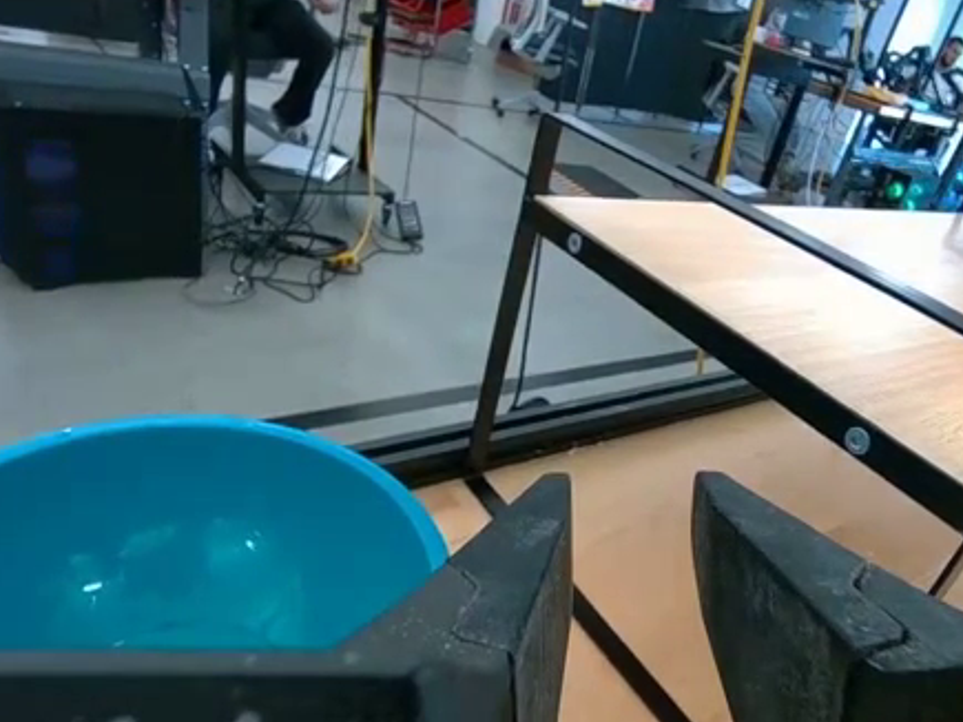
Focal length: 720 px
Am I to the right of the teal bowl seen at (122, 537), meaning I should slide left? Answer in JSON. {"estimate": true}
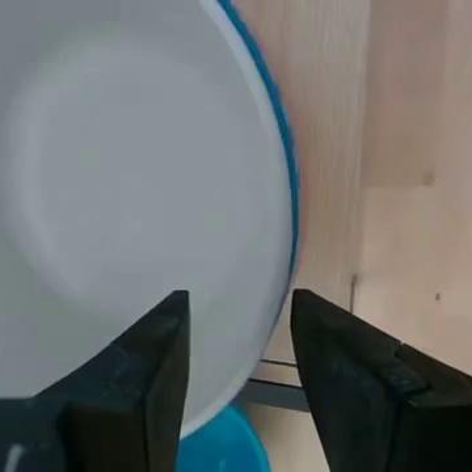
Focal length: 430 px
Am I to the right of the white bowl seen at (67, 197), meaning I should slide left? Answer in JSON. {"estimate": true}
